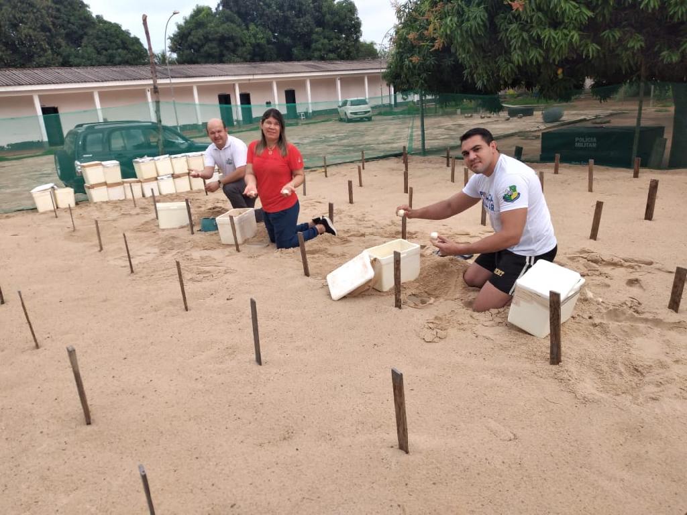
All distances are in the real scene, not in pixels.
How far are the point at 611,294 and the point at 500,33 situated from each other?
5692 mm

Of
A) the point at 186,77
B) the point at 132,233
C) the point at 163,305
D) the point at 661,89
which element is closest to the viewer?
the point at 163,305

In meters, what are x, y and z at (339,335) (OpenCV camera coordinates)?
(-0.03, 0.52, 3.31)

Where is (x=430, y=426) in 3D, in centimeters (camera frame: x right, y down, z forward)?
(42, 81, 240)

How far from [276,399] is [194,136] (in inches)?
387

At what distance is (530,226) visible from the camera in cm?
331

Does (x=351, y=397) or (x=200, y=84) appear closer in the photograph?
(x=351, y=397)

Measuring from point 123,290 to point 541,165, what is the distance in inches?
307

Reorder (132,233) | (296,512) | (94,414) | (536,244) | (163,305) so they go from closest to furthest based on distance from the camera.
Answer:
(296,512) → (94,414) → (536,244) → (163,305) → (132,233)

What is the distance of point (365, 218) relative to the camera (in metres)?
6.29

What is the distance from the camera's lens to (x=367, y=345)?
317cm

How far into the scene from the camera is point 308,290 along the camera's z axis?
13.3 feet

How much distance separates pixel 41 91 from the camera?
18.4 metres

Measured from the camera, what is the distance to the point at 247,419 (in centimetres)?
254

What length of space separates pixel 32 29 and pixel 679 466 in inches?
1291

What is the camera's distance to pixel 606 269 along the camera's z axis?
4.13 metres

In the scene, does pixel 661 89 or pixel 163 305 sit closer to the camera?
pixel 163 305

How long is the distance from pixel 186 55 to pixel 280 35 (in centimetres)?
668

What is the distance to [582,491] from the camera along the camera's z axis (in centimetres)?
199

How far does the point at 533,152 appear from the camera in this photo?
33.2ft

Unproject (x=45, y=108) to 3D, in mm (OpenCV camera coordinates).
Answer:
(-11839, -5899, 19750)

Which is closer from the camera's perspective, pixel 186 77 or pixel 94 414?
pixel 94 414

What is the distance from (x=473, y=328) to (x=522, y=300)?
37 centimetres
